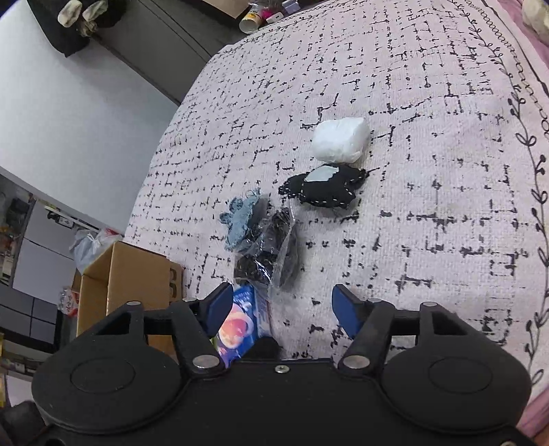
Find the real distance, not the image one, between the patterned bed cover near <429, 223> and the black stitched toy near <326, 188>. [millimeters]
The actual distance between the patterned bed cover near <429, 223> and the black stitched toy near <326, 188> is close to 77 millimeters.
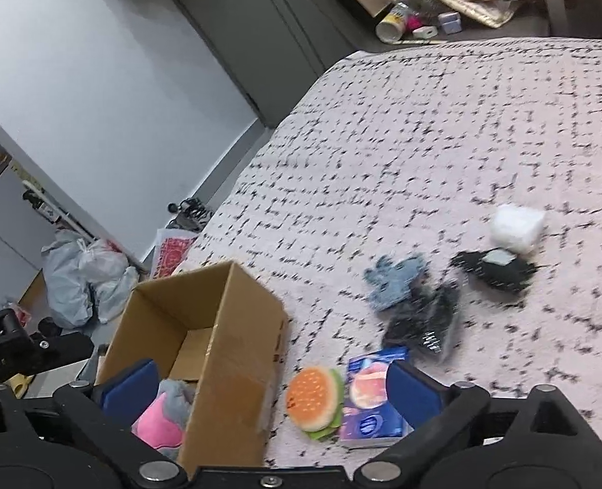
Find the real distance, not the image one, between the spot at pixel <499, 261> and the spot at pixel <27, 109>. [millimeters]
The actual distance between the spot at pixel <499, 261> and the spot at pixel <27, 109> is close to 1405 millimeters.
